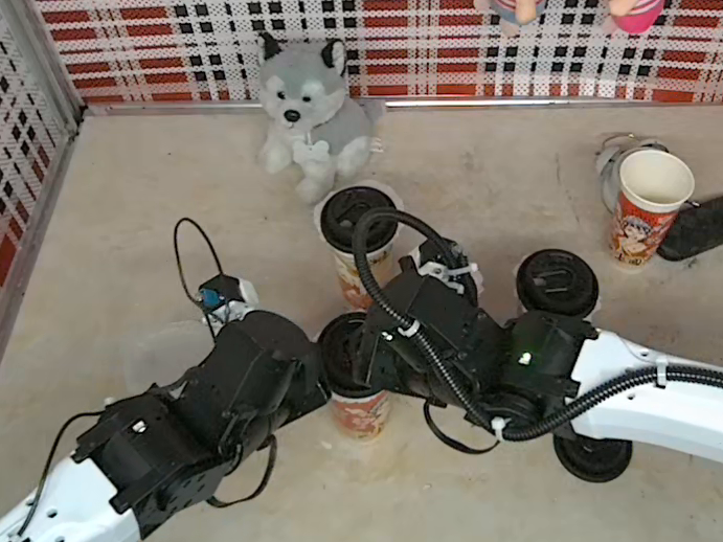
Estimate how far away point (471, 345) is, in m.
0.579
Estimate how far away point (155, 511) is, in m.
0.510
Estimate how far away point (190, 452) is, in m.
0.545
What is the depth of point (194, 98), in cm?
128.6
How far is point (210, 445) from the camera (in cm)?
55.7
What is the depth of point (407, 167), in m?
1.157
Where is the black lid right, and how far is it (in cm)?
(563, 274), 82.3 cm
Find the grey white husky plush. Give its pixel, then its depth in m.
(319, 128), 1.050 m
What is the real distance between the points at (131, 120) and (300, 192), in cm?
34.9
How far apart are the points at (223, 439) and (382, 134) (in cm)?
69.4
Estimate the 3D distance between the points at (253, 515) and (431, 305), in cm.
42.6
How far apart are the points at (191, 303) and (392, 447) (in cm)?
33.9
